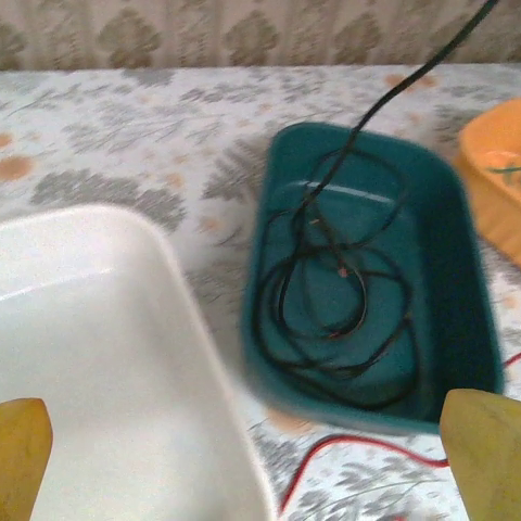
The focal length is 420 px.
In the photo, the white tray at 65,308 is found to the left of the gripper.
In the gripper's forward direction, the gap from the tips to the white tray at 65,308 measures 18.7 cm.
Depth-wise, along the approach, the teal plastic tray at 430,239 lies in front of the fingers by 26.4 cm.
The TCP must translate sideways to align with the teal plastic tray at 430,239, by 16.3 cm to the right.
